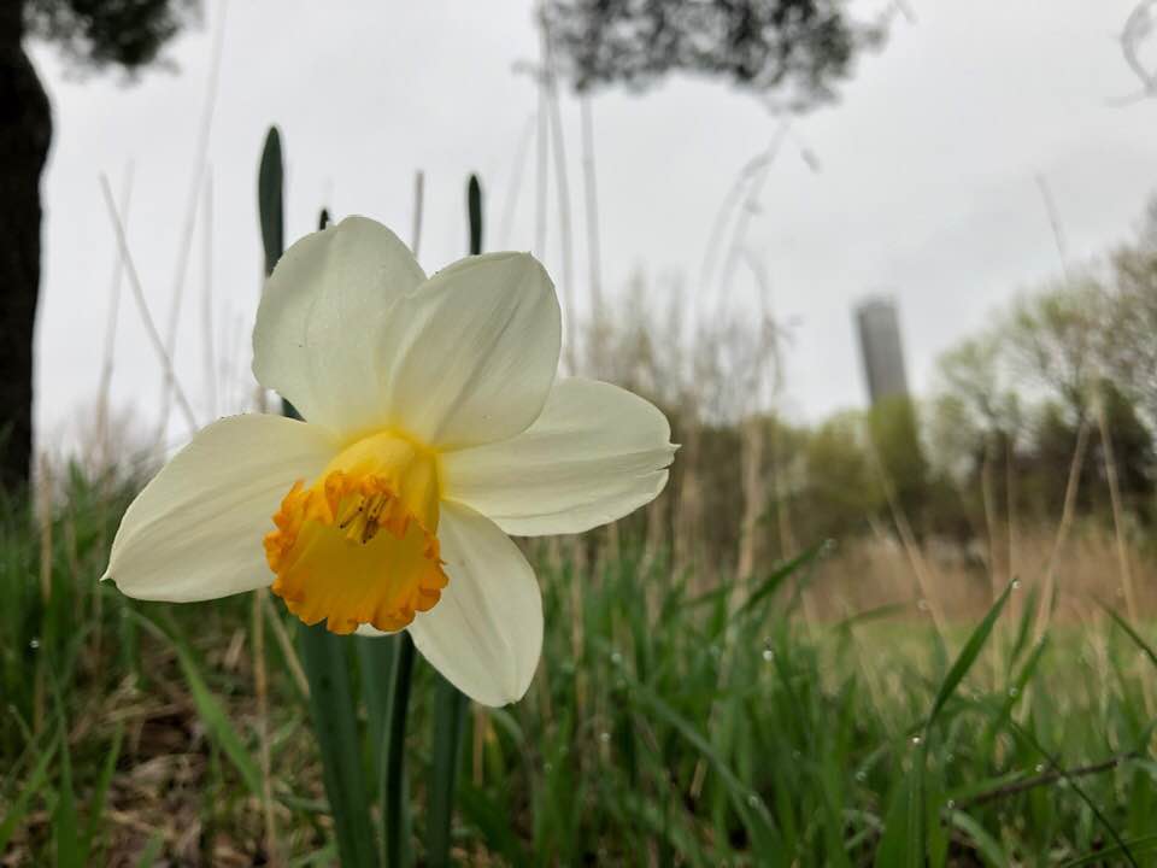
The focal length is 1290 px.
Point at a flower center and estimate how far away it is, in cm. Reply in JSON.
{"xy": [362, 538], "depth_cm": 18.8}
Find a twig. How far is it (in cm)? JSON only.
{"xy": [144, 306], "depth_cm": 28.2}
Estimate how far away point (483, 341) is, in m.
0.185
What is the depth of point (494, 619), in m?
0.193
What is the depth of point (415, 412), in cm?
19.2
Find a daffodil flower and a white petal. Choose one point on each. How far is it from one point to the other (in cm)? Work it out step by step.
Daffodil flower: at (399, 458), depth ≈ 18.9 cm
White petal: at (568, 463), depth ≈ 18.9 cm
Difference in the image plane ≈ 2.5 cm
Depth difference = 18.9 − 18.9 = 0.0 cm
Straight-line distance = √(difference in the image plane² + depth difference²) = √(2.5² + 0.0²) = 2.5 cm
